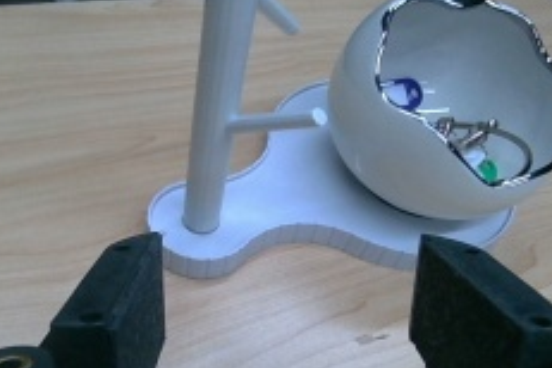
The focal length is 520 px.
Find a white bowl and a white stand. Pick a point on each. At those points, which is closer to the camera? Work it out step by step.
White bowl: pixel (452, 96), depth ≈ 34.0 cm
White stand: pixel (292, 201), depth ≈ 30.3 cm
Compare the depths: 30.3 < 34.0
Closer: white stand
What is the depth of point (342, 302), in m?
0.281
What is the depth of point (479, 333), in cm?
8.0
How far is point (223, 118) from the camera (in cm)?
22.2
